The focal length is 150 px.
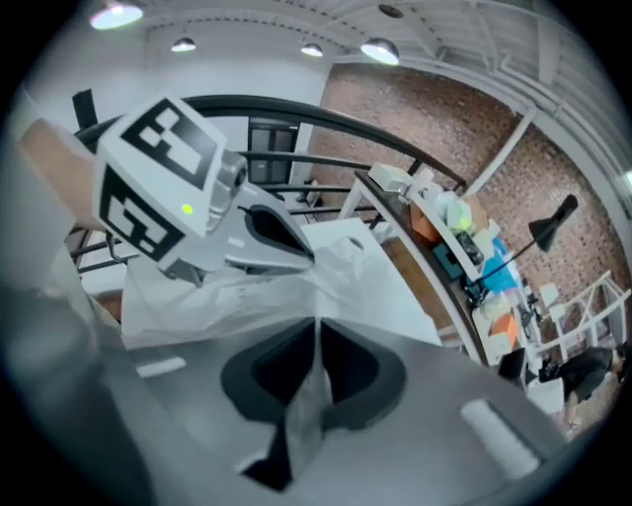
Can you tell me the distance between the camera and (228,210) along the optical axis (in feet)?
0.36

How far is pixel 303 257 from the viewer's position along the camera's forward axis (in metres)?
0.16

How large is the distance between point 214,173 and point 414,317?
40.8 centimetres

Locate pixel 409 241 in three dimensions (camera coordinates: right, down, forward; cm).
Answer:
(36.5, -1.9, 54.1)

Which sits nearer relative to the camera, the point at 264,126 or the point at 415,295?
the point at 415,295

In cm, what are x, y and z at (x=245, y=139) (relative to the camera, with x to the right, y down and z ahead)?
(-258.7, -379.5, 431.9)

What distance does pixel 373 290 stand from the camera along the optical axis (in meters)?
0.30

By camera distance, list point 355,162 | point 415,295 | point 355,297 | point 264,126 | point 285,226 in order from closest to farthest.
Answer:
point 285,226
point 355,297
point 355,162
point 415,295
point 264,126

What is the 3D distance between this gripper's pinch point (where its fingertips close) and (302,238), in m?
0.09

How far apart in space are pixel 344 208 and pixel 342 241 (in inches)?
23.34

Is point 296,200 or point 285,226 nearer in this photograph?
point 285,226

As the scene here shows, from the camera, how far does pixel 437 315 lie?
118.8 centimetres

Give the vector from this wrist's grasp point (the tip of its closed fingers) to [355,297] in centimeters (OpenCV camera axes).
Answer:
(8.1, 5.0, 17.8)

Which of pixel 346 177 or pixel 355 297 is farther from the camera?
pixel 346 177

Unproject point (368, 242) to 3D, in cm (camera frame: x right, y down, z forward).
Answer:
(13.8, -1.0, 39.3)

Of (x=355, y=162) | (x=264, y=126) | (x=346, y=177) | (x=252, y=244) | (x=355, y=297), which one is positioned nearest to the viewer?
(x=252, y=244)

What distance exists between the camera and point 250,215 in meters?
0.13

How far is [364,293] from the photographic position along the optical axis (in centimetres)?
29.5

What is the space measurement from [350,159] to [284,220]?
4.25 meters

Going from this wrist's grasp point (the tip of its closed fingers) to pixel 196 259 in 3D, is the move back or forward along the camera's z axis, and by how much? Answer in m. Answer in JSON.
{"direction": "back", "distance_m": 0.029}

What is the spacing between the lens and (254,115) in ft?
1.31

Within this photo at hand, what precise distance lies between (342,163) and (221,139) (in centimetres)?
78.5

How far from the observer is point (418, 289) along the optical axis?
4.388 feet

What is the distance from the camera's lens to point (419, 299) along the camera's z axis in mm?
1263

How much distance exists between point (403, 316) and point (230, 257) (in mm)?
341

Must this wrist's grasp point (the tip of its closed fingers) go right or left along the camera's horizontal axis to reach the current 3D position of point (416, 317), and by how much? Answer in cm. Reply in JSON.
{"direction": "right", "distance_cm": 23.2}

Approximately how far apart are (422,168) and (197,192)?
10.220 feet
